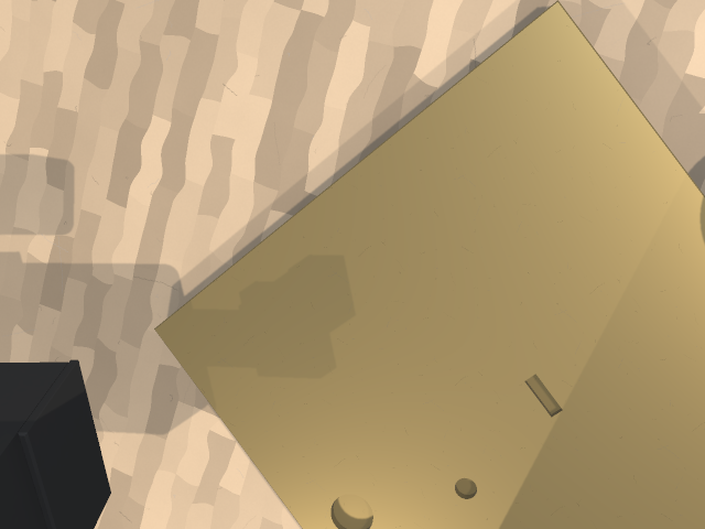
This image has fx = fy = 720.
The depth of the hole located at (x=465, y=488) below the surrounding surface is 0.4 centimetres.
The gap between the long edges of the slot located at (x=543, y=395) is 0.5 centimetres.
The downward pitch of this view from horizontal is 71 deg.
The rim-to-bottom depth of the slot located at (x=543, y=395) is 0.3 centimetres.
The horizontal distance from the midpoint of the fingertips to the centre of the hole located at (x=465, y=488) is 9.3 centimetres.
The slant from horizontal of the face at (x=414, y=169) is 0 deg.
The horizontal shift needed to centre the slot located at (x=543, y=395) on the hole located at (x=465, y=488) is 4.8 centimetres.
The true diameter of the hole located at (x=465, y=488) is 0.9 centimetres.
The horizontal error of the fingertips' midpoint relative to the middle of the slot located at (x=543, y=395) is 5.2 centimetres.
